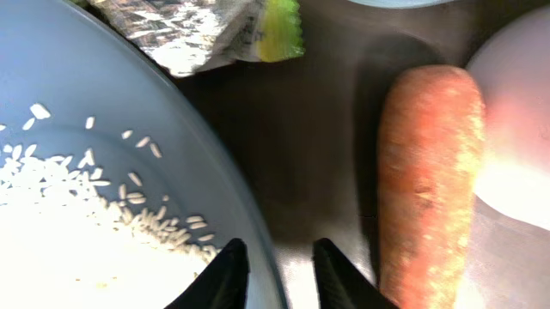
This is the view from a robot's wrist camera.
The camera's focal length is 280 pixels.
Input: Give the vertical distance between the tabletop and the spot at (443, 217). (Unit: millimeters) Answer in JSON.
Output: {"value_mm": 27}
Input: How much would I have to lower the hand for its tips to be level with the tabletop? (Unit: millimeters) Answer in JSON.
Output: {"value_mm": 17}
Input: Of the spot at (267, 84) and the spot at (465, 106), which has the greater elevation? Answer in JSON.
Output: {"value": "spot at (465, 106)"}
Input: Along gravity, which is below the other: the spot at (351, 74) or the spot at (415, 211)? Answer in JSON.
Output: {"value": "spot at (351, 74)"}
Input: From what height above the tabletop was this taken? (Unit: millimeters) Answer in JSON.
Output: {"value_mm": 106}
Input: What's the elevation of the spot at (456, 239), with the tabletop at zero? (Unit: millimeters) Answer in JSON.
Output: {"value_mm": 27}
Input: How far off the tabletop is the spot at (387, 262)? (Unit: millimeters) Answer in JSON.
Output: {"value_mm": 17}
